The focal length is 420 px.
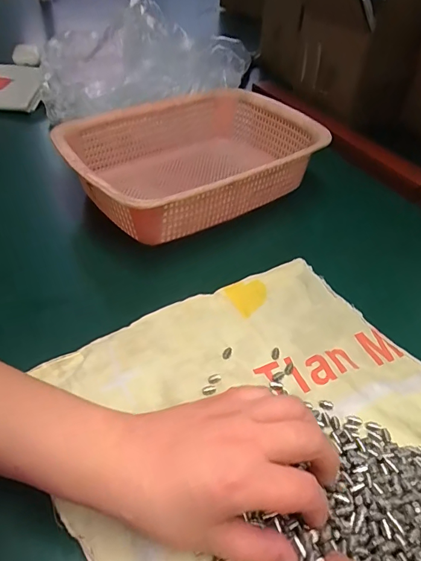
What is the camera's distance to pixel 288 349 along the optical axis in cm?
36.0

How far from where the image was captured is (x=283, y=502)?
216mm

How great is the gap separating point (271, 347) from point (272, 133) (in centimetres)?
34.7

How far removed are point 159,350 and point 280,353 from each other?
102mm

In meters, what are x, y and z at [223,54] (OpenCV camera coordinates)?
(0.020, -0.348, 0.650)

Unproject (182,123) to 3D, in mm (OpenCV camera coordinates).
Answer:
(-39, -221, 594)

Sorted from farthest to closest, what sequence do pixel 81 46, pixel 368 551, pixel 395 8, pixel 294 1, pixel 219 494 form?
pixel 294 1 → pixel 81 46 → pixel 395 8 → pixel 368 551 → pixel 219 494

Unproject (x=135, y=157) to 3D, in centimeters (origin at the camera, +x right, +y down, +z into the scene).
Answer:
(-10.3, -16.9, 57.8)

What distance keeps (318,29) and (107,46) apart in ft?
1.225

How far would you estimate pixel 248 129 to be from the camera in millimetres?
606

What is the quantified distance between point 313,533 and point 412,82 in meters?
0.657

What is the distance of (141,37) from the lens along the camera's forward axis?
786 mm

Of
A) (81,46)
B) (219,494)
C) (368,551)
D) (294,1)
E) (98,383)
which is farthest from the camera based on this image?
(294,1)

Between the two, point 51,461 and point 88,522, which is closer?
point 51,461

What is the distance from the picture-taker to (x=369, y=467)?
27.5 centimetres

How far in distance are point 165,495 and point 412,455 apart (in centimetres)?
18.0

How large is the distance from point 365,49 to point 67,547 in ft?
2.231

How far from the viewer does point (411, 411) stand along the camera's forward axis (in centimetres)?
31.0

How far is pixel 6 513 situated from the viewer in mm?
261

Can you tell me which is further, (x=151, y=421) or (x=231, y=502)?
(x=151, y=421)

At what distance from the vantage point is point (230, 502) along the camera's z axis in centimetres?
21.2

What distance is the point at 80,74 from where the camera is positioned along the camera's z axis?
807 mm

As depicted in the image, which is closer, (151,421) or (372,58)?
(151,421)
